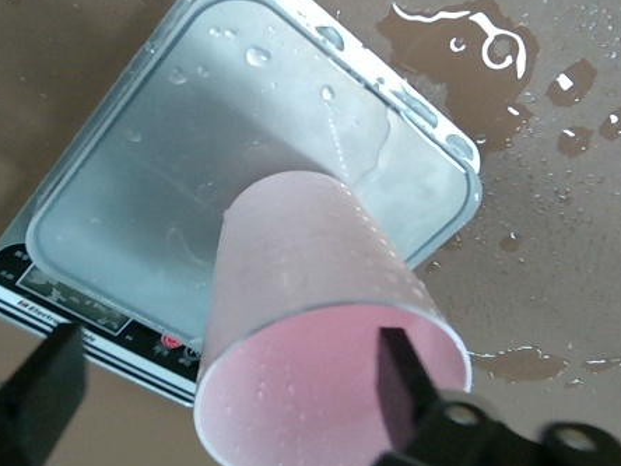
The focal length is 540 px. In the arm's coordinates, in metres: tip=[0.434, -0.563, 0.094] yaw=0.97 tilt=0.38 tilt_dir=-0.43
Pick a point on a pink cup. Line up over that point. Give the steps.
Pink cup: pixel (318, 333)
Spot straight below the gripper: (231, 360)
Offset right in the image ≈ 0.029 m
Offset up in the image ≈ -0.008 m (measured parallel to the ground, though from here the point appears above the landing spot)
Image right, in the arm's axes = (cos(yaw), sin(yaw)) = (cos(0.97), sin(0.97)) = (0.565, 0.825)
Image up, in the arm's axes = (-sin(yaw), cos(yaw)) = (-0.825, 0.565)
Move = offset right * image right + offset up * image up = 0.029 * (0.565, 0.825) + (-0.008) * (-0.825, 0.565) = (0.023, 0.019) m
New position = tip + move = (0.434, -0.563) + (0.023, 0.019) = (0.457, -0.544) m
Length of the move = sqrt(0.023^2 + 0.019^2) = 0.030 m
Lined up before the move (within 0.02 m)? 0.030 >= 0.02, so no
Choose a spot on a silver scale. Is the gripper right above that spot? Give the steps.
Silver scale: pixel (165, 193)
Spot straight below the gripper: (231, 360)
Offset right in the image ≈ -0.022 m
Offset up in the image ≈ 0.022 m
Image right, in the arm's axes = (cos(yaw), sin(yaw)) = (cos(0.97), sin(0.97)) = (0.565, 0.825)
Image up, in the arm's axes = (-sin(yaw), cos(yaw)) = (-0.825, 0.565)
Move = offset right * image right + offset up * image up = -0.022 * (0.565, 0.825) + 0.022 * (-0.825, 0.565) = (-0.031, -0.006) m
New position = tip + move = (0.434, -0.563) + (-0.031, -0.006) = (0.403, -0.569) m
Length of the move = sqrt((-0.031)^2 + (-0.006)^2) = 0.032 m
Lined up (within 0.02 m)? 0.032 >= 0.02, so no
